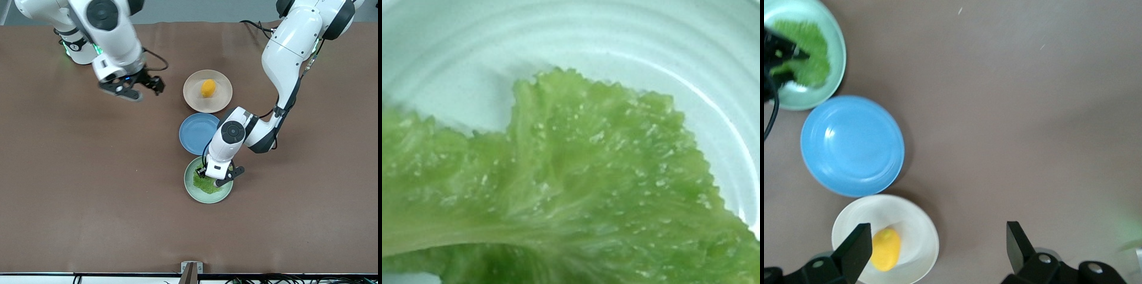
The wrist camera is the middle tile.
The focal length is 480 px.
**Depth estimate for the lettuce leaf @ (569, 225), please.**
14.1 centimetres.

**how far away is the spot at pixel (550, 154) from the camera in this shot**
14.2 centimetres.

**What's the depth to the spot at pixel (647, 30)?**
15.5 centimetres.

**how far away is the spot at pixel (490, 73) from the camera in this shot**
15.3 centimetres.

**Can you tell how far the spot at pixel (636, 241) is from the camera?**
14.6 centimetres.

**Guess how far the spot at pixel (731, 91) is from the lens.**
16.2 centimetres.

